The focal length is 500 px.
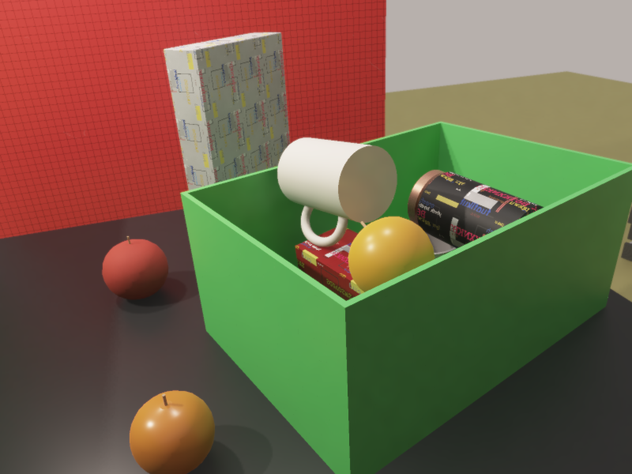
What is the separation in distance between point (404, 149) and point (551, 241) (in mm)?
266

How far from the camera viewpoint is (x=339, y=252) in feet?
1.691

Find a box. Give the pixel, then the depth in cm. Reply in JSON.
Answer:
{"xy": [229, 106], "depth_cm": 70.8}

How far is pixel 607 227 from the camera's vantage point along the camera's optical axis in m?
0.507

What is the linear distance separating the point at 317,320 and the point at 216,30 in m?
0.823

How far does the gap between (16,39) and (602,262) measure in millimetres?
993

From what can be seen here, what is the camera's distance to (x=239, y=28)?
39.59 inches

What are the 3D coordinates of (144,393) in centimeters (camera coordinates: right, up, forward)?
(-16.8, -15.3, 49.3)

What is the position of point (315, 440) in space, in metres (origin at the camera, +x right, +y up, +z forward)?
(0.000, -0.167, 0.413)

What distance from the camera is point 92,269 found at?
0.721 metres

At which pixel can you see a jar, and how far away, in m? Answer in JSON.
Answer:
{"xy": [462, 208], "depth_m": 0.510}

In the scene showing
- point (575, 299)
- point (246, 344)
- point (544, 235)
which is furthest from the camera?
point (575, 299)

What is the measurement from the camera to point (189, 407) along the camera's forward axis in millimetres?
396

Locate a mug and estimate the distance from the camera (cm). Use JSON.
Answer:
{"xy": [336, 182], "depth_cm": 45.7}

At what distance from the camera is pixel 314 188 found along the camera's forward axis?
48.7cm

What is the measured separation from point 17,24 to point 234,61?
478 millimetres

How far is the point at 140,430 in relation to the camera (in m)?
0.383

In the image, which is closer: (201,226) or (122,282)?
(201,226)

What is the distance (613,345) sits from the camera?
20.44 inches

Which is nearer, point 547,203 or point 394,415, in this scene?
point 394,415
